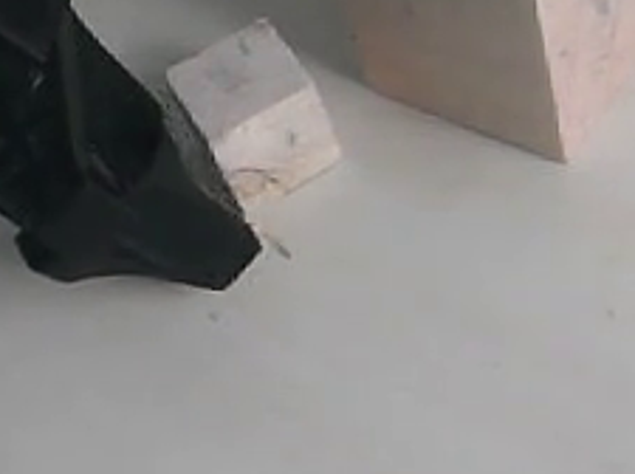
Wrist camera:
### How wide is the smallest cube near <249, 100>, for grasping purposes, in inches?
Roughly 1.7 inches.

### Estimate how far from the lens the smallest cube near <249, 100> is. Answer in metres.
Roughly 0.456 metres.

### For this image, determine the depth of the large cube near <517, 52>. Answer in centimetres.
Roughly 41.6 centimetres.

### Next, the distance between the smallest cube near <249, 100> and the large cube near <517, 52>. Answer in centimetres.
Roughly 9.4 centimetres.

